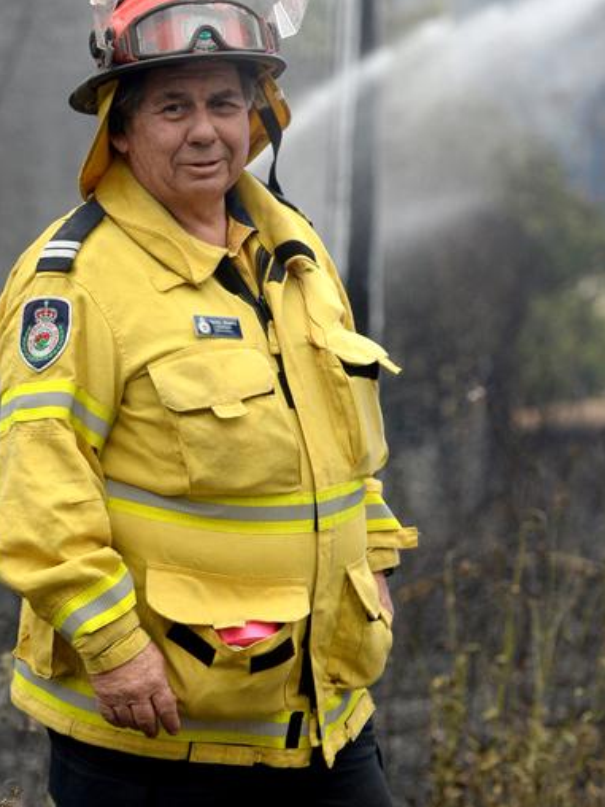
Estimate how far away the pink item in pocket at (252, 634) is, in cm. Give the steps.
Edges: (221, 641), (280, 625)
Actual span ≈ 9.3 cm
Span in pixels = √((280 - 221)² + (641 - 625)²) = 61 px
Focal length ≈ 1640 px
Distance = focal length × actual span / span in pixels = 1640 × 9.3 / 61 = 250.0 cm
